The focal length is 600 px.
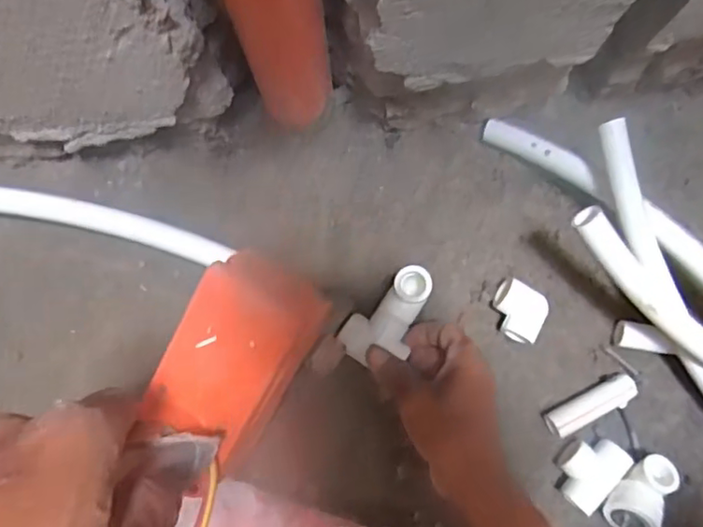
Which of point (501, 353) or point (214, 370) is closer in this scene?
point (214, 370)

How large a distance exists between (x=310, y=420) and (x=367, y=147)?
230mm

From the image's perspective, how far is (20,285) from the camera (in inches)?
20.49

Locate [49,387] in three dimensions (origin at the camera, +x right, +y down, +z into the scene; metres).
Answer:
(-0.248, 0.102, 0.504)

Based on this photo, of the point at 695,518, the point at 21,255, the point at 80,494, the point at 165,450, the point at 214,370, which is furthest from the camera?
the point at 21,255

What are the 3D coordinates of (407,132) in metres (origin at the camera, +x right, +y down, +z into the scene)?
(0.047, -0.110, 0.507)

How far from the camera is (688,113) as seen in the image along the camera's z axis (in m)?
0.51

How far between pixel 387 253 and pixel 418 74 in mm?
154

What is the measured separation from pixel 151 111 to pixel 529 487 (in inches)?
15.32

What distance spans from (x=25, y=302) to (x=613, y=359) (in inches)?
19.31

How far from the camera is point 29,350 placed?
1.678 ft

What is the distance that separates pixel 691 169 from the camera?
1.675 ft

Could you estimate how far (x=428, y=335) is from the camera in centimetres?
46.7

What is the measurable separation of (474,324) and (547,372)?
69mm

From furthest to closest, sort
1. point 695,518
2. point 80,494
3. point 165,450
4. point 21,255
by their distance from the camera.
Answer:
point 21,255
point 695,518
point 165,450
point 80,494

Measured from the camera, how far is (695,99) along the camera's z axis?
0.50 meters

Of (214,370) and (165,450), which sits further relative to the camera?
(214,370)

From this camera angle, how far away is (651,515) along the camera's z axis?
1.413ft

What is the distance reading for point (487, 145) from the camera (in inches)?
19.75

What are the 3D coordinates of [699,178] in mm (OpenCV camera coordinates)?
(299, -73, 511)

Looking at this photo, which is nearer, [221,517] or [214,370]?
[214,370]

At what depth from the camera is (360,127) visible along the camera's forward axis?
0.51 metres

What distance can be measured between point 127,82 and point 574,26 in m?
0.27
